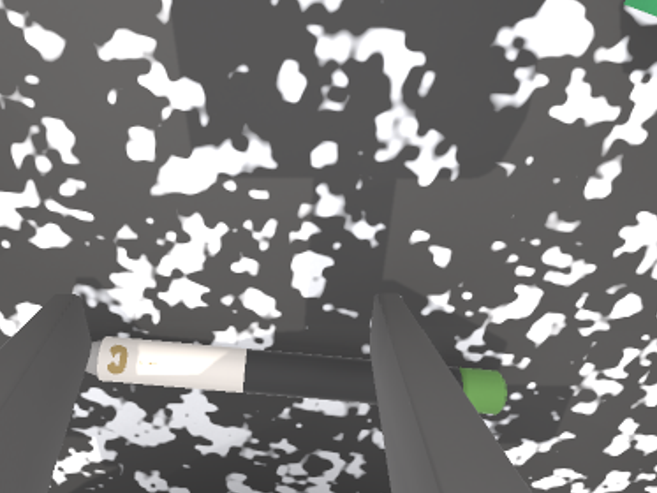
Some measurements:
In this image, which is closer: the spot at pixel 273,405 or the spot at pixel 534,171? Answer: the spot at pixel 534,171
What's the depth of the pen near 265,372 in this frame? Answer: 4.6 inches
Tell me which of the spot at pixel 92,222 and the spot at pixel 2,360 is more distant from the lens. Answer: the spot at pixel 92,222
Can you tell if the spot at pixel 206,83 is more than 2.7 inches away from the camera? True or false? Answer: true
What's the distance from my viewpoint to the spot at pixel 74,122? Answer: 3.8 inches
